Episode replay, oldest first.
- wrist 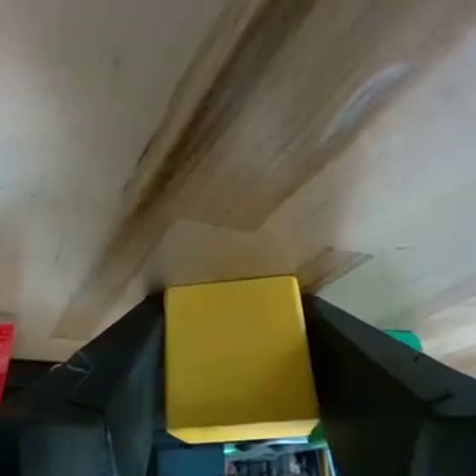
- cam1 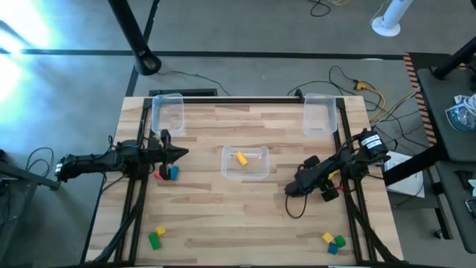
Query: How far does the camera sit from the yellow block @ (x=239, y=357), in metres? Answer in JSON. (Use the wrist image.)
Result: {"value_m": 0.091}
